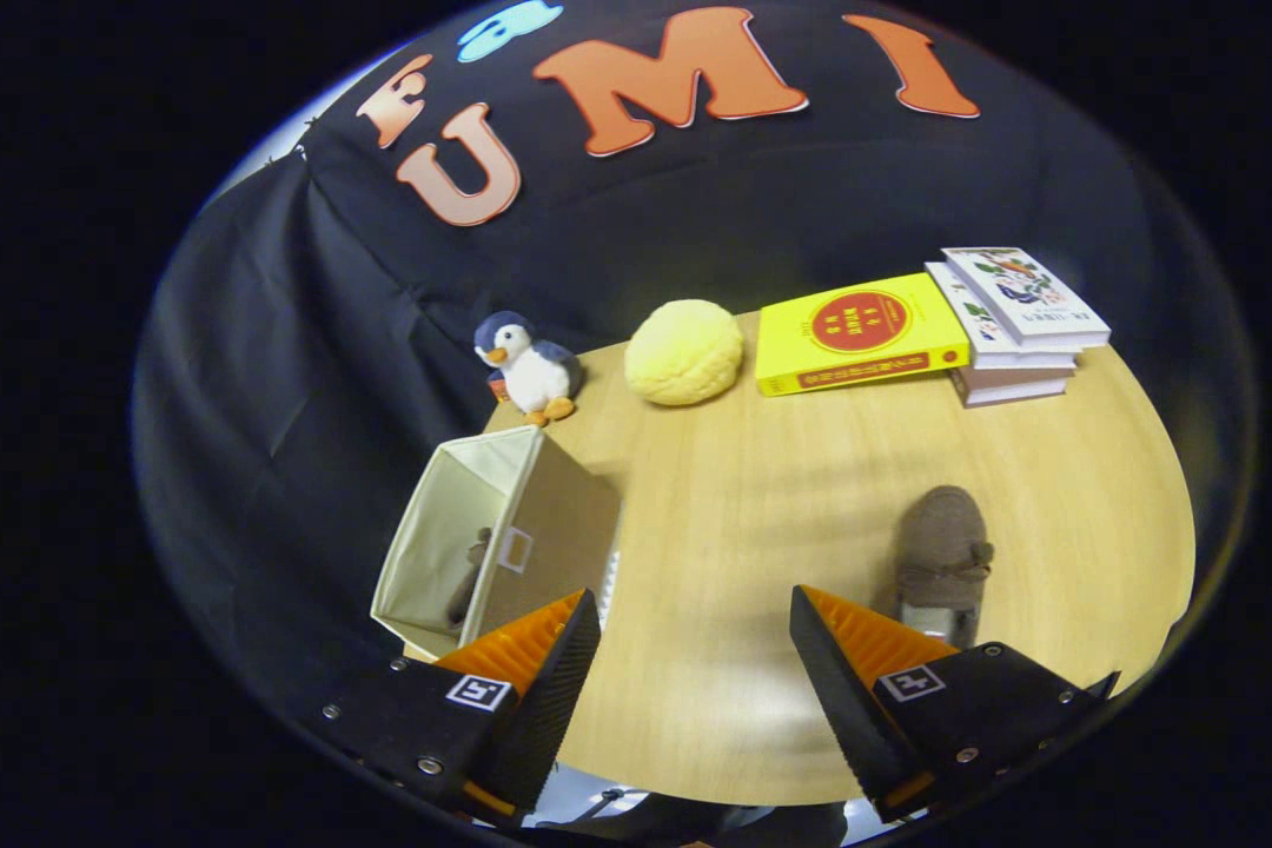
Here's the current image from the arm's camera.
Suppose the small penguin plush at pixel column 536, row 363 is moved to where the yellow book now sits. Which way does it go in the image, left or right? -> Right
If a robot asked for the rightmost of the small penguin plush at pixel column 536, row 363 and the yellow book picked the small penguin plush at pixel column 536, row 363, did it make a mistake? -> Yes
